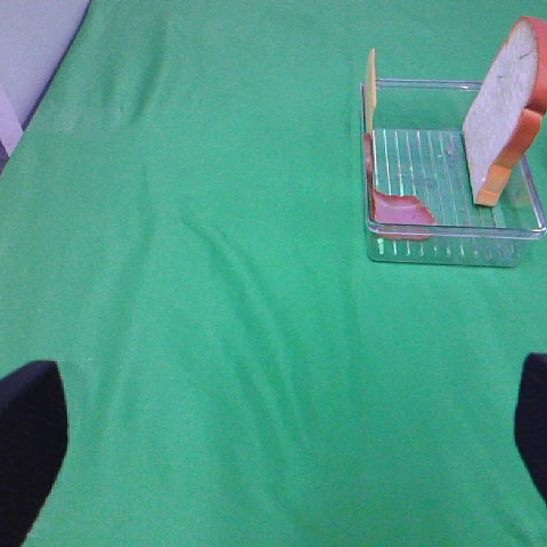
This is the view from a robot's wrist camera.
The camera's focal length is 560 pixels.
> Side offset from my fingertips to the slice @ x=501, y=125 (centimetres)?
17.7 cm right
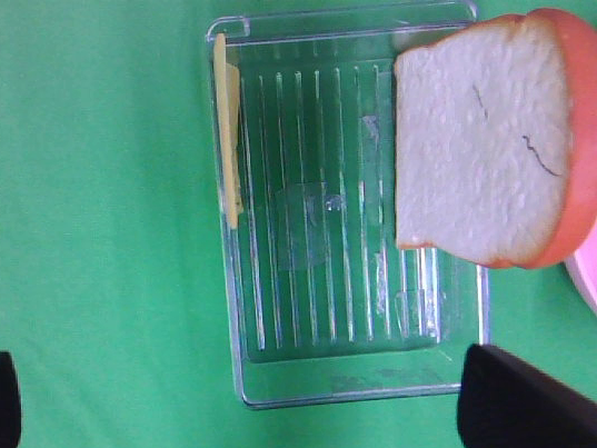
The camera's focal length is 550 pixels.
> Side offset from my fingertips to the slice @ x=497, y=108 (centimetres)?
10.7 cm right
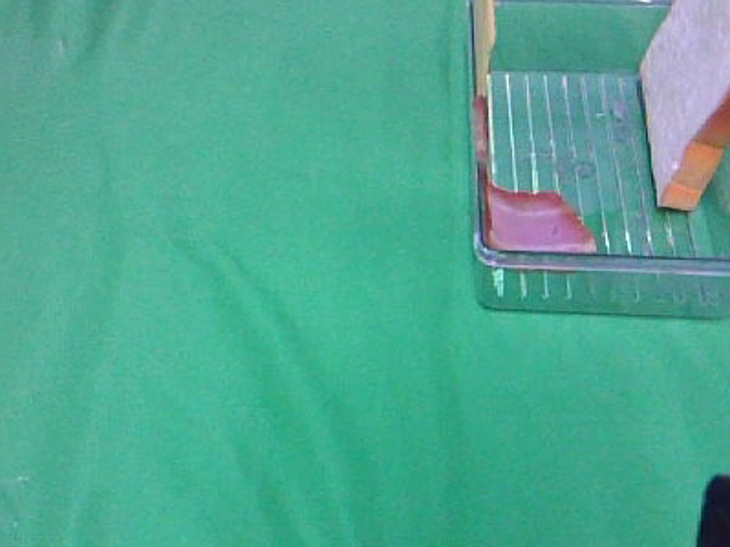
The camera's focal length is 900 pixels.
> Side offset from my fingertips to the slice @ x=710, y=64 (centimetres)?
18.6 cm right
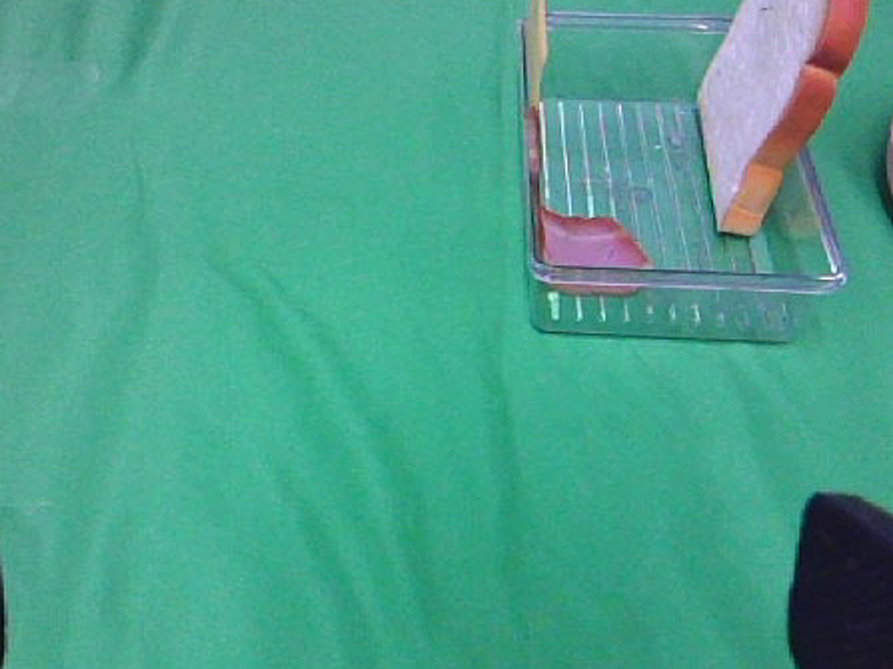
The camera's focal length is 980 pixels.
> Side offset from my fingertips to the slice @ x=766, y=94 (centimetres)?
17.7 cm right
